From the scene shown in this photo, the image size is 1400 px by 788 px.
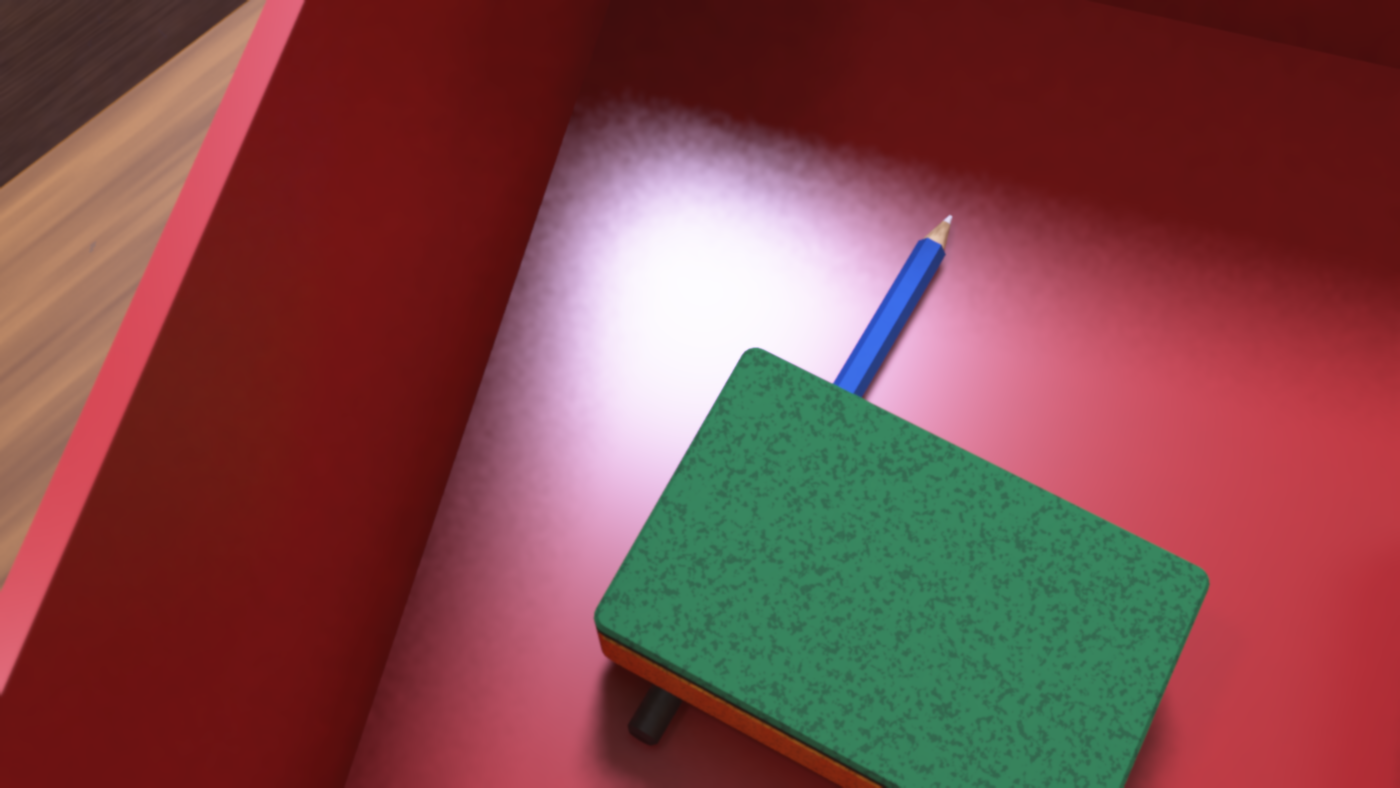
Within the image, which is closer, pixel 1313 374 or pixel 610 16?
pixel 1313 374

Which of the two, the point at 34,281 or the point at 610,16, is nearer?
the point at 34,281

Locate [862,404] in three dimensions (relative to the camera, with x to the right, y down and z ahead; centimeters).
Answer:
(3.4, 0.2, 31.5)

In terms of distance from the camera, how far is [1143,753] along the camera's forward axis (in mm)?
329

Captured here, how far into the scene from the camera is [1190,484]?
1.163 ft

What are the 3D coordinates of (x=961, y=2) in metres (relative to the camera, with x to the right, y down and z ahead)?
(0.070, -0.104, 0.407)

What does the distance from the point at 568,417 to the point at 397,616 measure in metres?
0.06

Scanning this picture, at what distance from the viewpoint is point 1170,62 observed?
1.317ft

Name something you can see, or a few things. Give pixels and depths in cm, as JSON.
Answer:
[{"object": "sponge", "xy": [894, 599], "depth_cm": 30.0}]

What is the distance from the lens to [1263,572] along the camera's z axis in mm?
346

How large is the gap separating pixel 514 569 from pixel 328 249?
127 mm

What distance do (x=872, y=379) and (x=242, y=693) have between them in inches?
6.85

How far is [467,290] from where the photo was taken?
324 mm

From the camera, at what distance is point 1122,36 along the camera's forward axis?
1.326 feet

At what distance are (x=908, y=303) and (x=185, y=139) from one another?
0.19 meters

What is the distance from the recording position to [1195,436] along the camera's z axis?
35.9 centimetres

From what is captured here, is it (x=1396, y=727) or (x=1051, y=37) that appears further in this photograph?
(x=1051, y=37)

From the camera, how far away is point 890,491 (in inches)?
12.13
